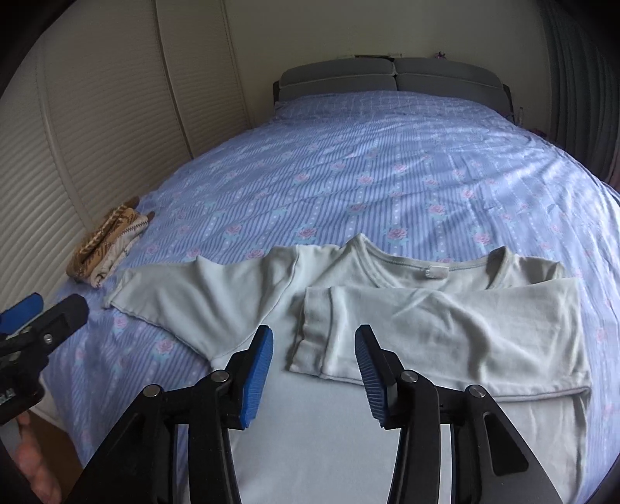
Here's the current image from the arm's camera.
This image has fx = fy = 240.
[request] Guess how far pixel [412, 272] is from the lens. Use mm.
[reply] Pixel [412, 272] sits about 209 millimeters away.
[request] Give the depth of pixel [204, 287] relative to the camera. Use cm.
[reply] 23.6 centimeters from the camera.
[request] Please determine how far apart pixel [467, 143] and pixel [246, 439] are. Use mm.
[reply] Around 705 millimeters.
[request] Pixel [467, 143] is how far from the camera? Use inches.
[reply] 18.0 inches from the camera.
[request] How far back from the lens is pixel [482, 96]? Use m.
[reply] Close to 1.030 meters.
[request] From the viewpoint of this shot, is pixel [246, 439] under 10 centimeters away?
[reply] no
